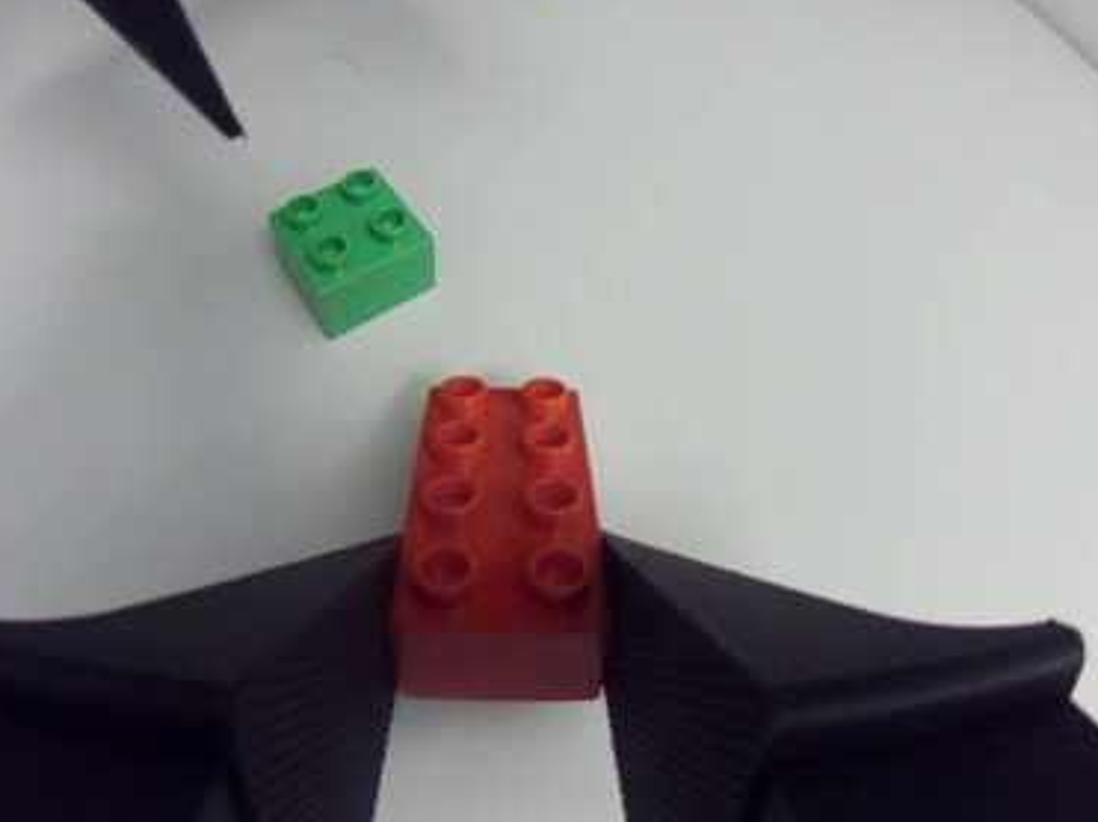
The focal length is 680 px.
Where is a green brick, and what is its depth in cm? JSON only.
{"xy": [356, 249], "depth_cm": 15.5}
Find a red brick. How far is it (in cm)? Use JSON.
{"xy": [504, 530], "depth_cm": 11.0}
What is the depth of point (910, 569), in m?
0.144
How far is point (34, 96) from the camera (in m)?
0.214
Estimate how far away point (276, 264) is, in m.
0.176
